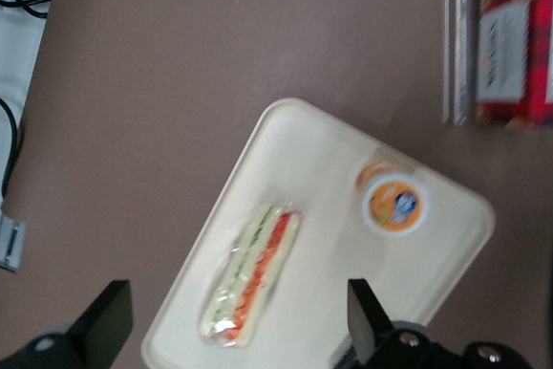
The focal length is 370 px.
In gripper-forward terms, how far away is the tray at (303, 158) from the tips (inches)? 9.7 in
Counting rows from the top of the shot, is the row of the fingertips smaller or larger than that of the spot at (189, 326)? smaller
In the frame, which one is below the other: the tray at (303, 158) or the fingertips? the fingertips
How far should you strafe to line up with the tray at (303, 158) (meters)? right by 0.048 m
